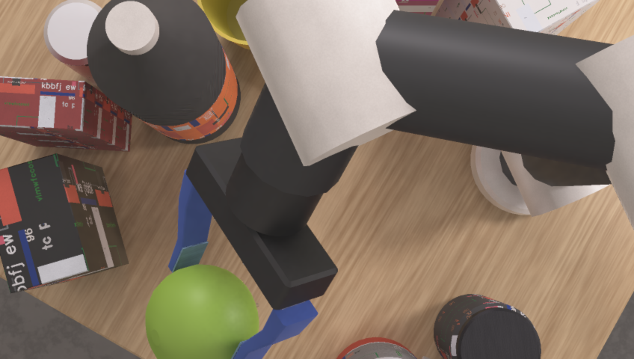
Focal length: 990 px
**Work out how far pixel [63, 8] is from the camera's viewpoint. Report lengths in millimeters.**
~772 millimeters

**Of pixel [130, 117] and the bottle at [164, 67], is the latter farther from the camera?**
No

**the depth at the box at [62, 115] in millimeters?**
~711 millimeters

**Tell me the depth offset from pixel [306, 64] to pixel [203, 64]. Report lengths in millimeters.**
~203 millimeters

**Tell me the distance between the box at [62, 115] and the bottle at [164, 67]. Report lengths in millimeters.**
~119 millimeters

